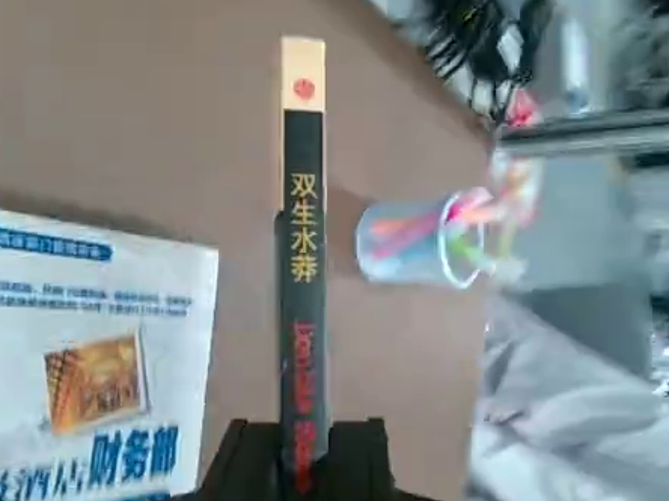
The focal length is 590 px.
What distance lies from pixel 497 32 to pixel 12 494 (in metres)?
0.69

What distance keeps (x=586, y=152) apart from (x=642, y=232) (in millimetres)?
4634

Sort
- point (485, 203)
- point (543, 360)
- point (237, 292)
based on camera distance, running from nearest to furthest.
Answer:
point (237, 292) < point (485, 203) < point (543, 360)

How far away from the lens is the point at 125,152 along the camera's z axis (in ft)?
1.25

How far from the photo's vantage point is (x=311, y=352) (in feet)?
0.41

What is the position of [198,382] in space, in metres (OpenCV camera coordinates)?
(-0.086, 0.084, 0.369)

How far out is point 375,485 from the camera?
11.4cm

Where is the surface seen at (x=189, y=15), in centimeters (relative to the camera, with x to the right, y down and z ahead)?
(-10.4, -16.8, 42.0)

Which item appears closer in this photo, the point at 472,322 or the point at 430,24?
the point at 430,24

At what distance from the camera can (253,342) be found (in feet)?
1.54

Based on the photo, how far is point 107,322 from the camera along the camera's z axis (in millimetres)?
320

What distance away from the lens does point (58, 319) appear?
299 mm

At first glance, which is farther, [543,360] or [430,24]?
[543,360]

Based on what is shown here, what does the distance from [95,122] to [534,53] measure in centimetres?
67.8

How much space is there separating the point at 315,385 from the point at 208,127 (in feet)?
1.13

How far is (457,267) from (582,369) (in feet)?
2.01

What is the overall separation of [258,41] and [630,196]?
463.3 centimetres

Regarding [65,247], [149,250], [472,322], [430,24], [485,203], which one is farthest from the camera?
[472,322]

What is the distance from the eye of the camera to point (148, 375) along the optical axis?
341mm

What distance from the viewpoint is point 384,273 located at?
1.918 ft

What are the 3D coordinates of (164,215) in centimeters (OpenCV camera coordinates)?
(-11.6, -2.4, 40.3)

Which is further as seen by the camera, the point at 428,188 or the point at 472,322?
the point at 472,322

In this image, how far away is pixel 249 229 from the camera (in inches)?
18.42
